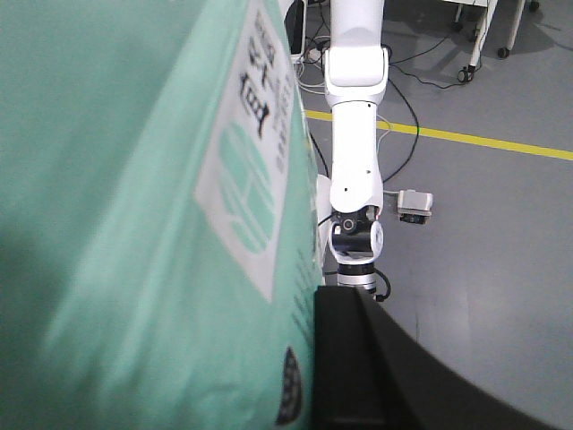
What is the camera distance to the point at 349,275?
656 millimetres

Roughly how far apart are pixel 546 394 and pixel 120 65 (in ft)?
4.646

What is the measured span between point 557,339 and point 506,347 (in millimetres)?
160

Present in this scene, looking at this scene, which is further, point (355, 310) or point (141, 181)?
point (355, 310)

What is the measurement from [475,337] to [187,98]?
141.1 centimetres

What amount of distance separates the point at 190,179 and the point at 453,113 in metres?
2.199

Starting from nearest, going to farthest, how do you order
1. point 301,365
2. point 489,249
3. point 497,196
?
point 301,365, point 489,249, point 497,196

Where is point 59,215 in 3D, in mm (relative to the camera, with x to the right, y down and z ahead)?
(-34, 2, 67)

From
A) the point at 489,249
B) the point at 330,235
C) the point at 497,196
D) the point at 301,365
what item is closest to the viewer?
the point at 301,365

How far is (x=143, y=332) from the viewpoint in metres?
0.062

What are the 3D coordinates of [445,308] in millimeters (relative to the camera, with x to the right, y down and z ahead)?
(492, 332, 1366)

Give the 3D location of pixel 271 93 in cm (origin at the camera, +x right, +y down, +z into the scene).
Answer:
(-0.3, -2.6, 10.7)

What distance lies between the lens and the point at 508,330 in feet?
4.318

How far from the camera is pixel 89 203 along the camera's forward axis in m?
0.069

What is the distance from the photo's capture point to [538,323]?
1.330 meters

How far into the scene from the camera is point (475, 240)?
1564 millimetres

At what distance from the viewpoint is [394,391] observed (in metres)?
0.072

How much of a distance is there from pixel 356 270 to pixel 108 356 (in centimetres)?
61.4

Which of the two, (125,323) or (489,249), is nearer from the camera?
(125,323)

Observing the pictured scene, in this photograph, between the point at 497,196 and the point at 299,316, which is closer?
the point at 299,316

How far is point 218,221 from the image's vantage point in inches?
2.97

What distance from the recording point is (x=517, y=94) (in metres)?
2.200
